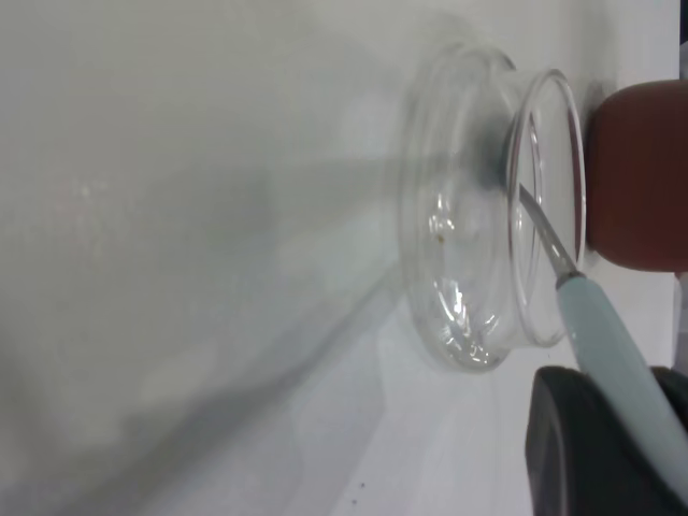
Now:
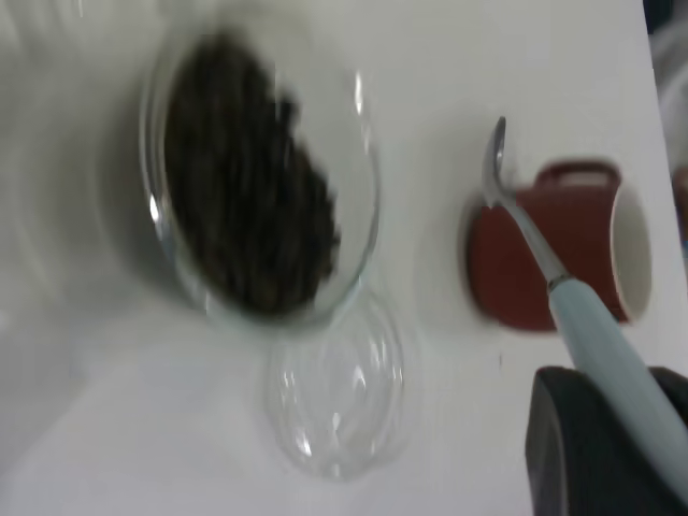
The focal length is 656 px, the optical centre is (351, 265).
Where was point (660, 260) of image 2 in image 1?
hidden
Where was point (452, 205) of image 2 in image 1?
[579, 70]
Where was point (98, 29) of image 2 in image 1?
out of view
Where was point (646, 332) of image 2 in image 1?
[655, 338]
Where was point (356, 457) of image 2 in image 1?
[474, 342]
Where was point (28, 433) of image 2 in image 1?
out of view
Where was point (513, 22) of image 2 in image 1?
out of view
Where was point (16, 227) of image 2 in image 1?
out of view
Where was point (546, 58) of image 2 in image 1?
out of view
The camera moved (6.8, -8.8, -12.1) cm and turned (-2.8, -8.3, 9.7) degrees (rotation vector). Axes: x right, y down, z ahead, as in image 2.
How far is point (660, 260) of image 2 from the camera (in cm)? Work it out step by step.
Same point in image 1: hidden, so can't triangulate
Depth ≈ 75.8 cm
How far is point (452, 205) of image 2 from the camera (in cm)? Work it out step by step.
Same point in image 1: (579, 70)
Lens distortion: small
With the camera's turn undone = (579, 70) rotated by (2.8, 8.3, -9.7) degrees = (654, -26)
Parallax in y = -26 − 205 = -231 px
Pixels from centre = -26 − 265 = -291 px
Depth = (focal length × move down − pixels from centre × move ahead) ÷ parallax = (656 × (-8.8) − (-291) × (-12.1)) ÷ (-231) = (-5772.8 − 3521.1) ÷ (-231) = -9293.9 ÷ (-231) = 40.2 cm
